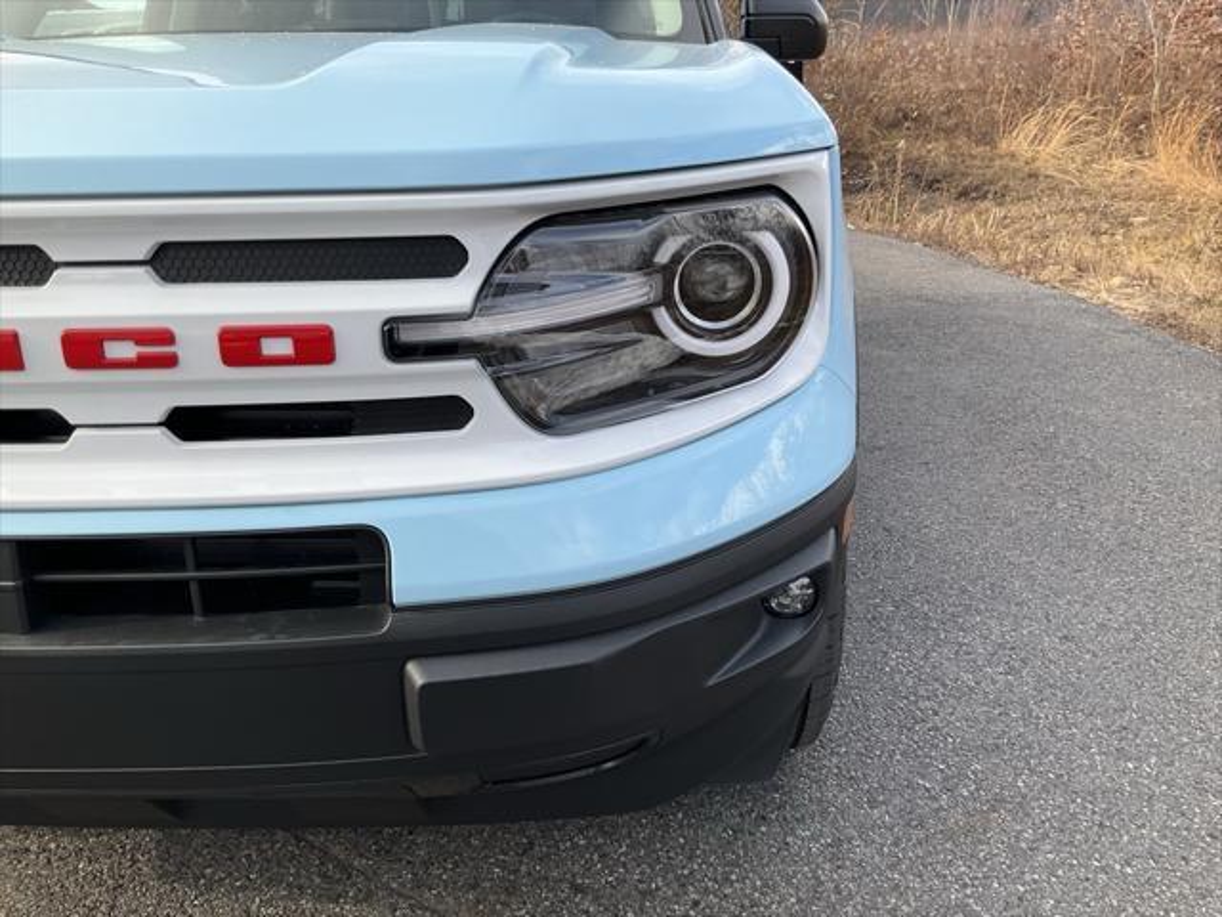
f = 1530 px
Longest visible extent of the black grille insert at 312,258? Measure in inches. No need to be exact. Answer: 10 inches, roughly.
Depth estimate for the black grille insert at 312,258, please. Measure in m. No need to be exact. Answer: About 1.29 meters from the camera.
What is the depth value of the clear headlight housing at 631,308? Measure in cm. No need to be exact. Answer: 139 centimeters.
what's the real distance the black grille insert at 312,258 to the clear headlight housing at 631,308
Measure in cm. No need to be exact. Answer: approx 29 centimeters
